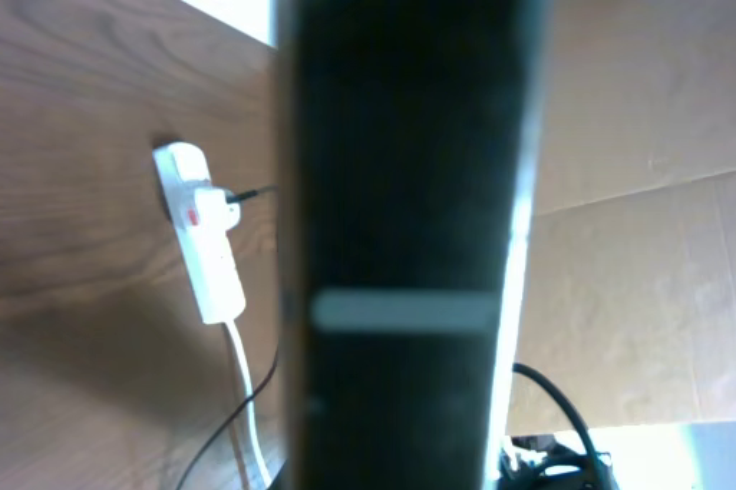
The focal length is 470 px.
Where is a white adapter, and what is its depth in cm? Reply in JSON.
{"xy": [205, 217], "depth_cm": 50.0}
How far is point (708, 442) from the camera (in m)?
3.07
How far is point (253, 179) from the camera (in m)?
0.71
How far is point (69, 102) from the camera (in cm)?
43.0
